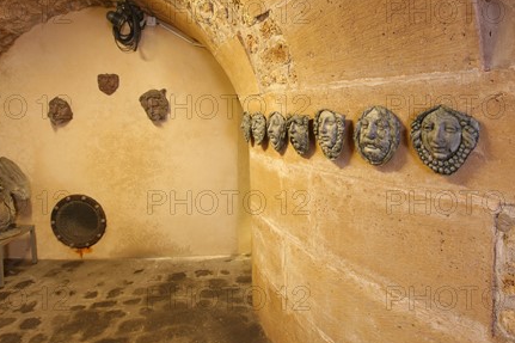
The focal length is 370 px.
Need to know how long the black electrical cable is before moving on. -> 44 centimetres
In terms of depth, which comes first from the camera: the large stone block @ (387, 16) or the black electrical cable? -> The large stone block
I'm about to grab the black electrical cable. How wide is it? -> 25 centimetres
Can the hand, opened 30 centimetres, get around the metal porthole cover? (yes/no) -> No
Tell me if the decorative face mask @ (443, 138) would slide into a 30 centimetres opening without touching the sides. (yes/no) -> Yes
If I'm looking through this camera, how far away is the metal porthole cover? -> 341 centimetres
